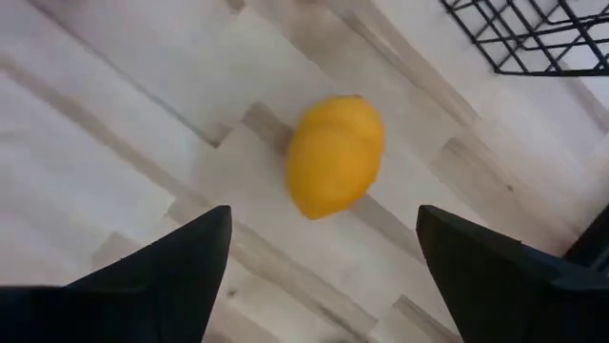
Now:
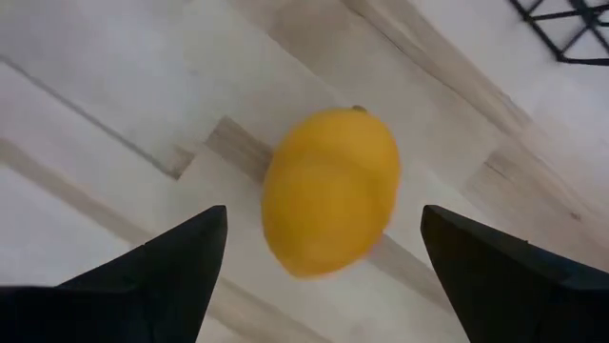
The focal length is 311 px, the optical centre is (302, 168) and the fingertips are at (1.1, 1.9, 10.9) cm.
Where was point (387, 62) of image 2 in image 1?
[376, 66]
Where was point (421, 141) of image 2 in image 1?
[399, 126]
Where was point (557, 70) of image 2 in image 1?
[495, 79]
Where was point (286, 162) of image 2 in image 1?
[307, 132]
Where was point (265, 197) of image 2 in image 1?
[289, 158]
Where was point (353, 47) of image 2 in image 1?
[352, 54]
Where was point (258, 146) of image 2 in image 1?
[280, 124]
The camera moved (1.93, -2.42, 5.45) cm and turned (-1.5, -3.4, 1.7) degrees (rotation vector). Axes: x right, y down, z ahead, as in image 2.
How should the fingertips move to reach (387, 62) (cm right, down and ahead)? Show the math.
Match in image 1: (376, 66)
Lens distortion: small
Without the rotation = (376, 66) rotated by (1.5, 3.4, -1.7) degrees = (393, 53)
Disparity in y = 53 - 62 = -9 px, too small to triangulate
Estimated depth ≈ 15.9 cm
Right of the camera = (x - centre x) * depth / focal length = (387 - 302) * 15.9 / 311 = 4.3 cm
Down from the camera = (y - centre y) * depth / focal length = (62 - 168) * 15.9 / 311 = -5.4 cm
Offset = (right, down, depth) - fingertips = (4.3, -5.4, 15.9) - (1.1, 1.9, 10.9) = (3.2, -7.3, 5.0) cm
Between the fingers? no
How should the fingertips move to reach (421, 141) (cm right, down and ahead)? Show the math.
Match in image 1: (399, 126)
Lens distortion: small
Without the rotation = (399, 126) rotated by (1.5, 3.4, -1.7) degrees = (419, 114)
Disparity in y = 114 - 141 = -27 px
Pixels from centre = 114 - 168 = -54 px
Depth = (focal length * move down - pixels from centre * move ahead) / disparity = (311 * (-2.42) - (-54) * 5.45) / (-27) = (-752.62 - (-294.3)) / (-27) = -458.32 / (-27) = 17.0 cm
Right of the camera = (x - centre x) * depth / focal length = (421 - 302) * 17.0 / 311 = 6.5 cm
Down from the camera = (y - centre y) * depth / focal length = (141 - 168) * 17.0 / 311 = -1.5 cm
Offset = (right, down, depth) - fingertips = (6.5, -1.5, 17.0) - (1.1, 1.9, 10.9) = (5.4, -3.4, 6.1) cm
Between the fingers? no
